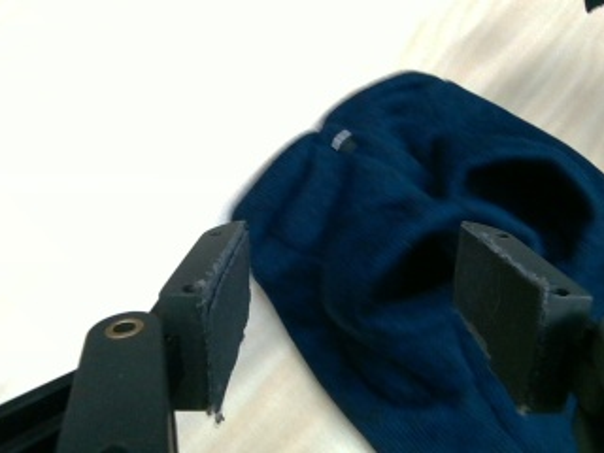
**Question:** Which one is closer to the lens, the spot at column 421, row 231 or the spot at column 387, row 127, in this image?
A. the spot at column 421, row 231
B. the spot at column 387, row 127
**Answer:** A

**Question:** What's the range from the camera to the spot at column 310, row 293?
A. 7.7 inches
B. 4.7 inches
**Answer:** A

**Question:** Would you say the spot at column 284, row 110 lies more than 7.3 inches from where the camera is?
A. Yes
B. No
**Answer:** A

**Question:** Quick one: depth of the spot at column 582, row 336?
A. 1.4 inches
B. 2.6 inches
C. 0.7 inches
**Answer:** B

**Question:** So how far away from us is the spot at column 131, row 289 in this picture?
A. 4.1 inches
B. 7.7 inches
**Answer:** B

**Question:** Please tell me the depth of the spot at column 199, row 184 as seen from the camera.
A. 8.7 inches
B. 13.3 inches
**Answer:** A

